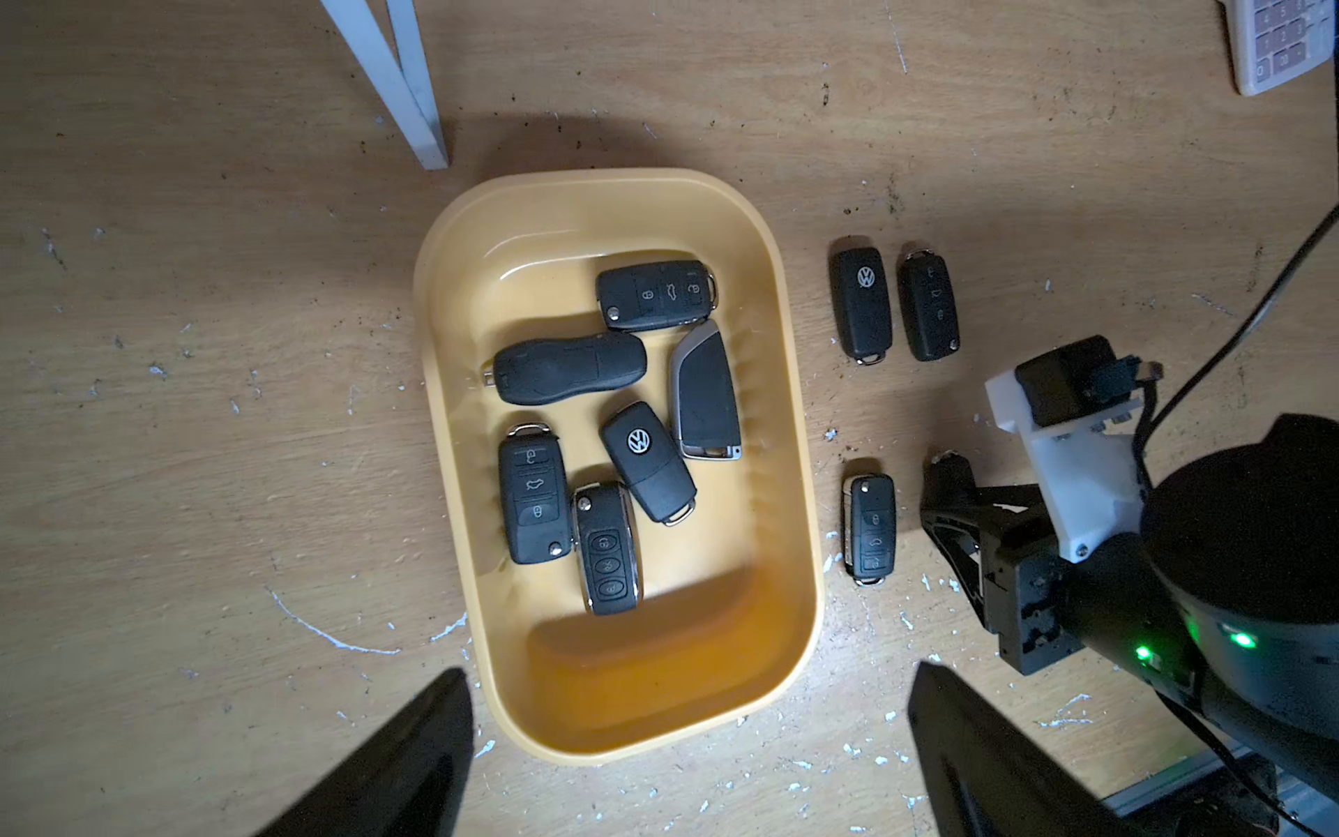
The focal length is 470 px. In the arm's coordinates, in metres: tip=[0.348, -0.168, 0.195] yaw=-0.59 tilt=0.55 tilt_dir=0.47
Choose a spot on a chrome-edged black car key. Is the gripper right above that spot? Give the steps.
Chrome-edged black car key: pixel (611, 573)
Where the gripper would land: (598, 523)
Offset right in the image ≈ 0.007 m
Offset up in the image ≈ -0.027 m
Image right, in the arm's axes = (cos(yaw), sin(yaw)) = (cos(-0.59), sin(-0.59)) = (0.831, -0.556)
Image up, in the arm's axes = (-sin(yaw), cos(yaw)) = (0.556, 0.831)
Move = offset right × image right + offset up × image up = 0.007 × (0.831, -0.556) + (-0.027) × (0.556, 0.831) = (-0.009, -0.026) m
Target = tip + move = (0.348, -0.168) + (-0.009, -0.026) = (0.339, -0.194) m
Distance to move = √((-0.009)² + (-0.026)²) = 0.028 m
Lined up (within 0.02 m)? 0.028 ≥ 0.02, so no
